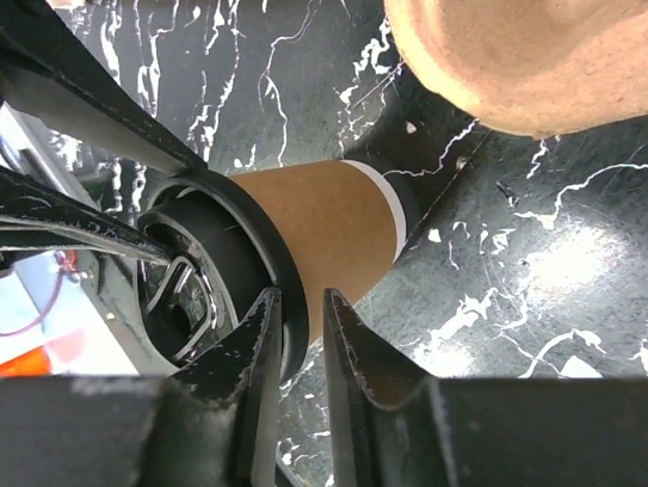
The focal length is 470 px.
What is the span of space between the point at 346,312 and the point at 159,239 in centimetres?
8.5

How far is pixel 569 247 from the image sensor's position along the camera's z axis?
174 mm

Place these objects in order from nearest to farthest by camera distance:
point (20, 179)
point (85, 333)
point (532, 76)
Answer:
point (532, 76) → point (20, 179) → point (85, 333)

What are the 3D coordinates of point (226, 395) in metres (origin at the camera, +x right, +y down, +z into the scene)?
(-0.014, 0.022, 0.069)

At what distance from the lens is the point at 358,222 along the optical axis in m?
0.19

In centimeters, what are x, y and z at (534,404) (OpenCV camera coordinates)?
(1.5, 1.2, 3.4)

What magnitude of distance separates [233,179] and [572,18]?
112mm

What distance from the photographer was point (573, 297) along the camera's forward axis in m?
0.18

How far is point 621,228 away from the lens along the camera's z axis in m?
0.16

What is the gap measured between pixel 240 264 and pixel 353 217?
0.187 ft

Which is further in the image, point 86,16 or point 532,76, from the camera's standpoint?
point 86,16

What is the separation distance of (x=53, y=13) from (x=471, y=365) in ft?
0.70

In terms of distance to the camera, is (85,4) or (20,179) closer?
(20,179)

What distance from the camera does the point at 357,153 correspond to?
22.5 cm

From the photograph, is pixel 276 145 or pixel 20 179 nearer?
pixel 20 179

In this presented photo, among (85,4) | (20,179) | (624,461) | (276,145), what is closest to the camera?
(624,461)

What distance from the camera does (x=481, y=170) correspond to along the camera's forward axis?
0.19m

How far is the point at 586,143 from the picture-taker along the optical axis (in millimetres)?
159

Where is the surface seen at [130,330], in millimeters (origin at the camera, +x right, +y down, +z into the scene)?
(-214, 96, 511)

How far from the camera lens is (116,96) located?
0.474 ft

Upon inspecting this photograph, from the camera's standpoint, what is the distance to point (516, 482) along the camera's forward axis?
0.03 metres

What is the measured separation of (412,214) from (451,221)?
20 mm

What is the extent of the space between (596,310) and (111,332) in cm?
52.8
